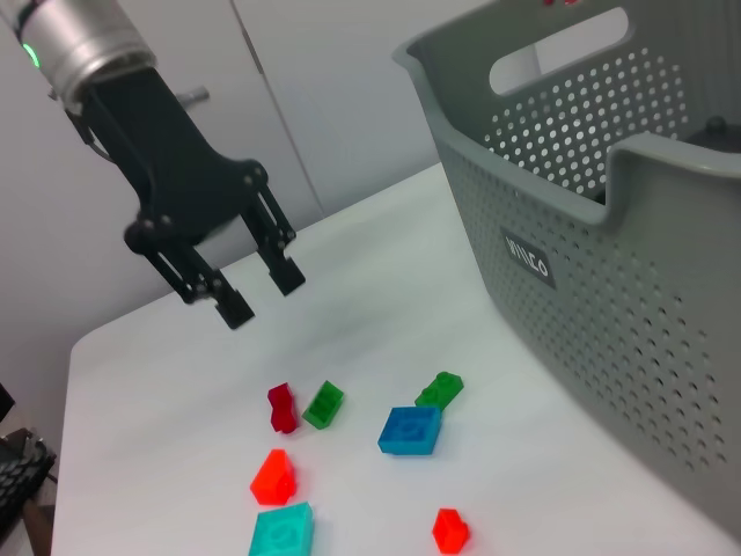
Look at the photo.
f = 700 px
**Estimate the distance from the camera to the small green block @ (320, 414). Tell me briefly.**
0.476 m.

**Not the length, the width: how wide is the blue block @ (412, 428)? Tell me briefly.**
Roughly 0.035 m.

**The blue block @ (412, 428) or the grey perforated storage bin @ (621, 290): which one is farther away from the camera? Tell me briefly.**
The blue block, I'd say.

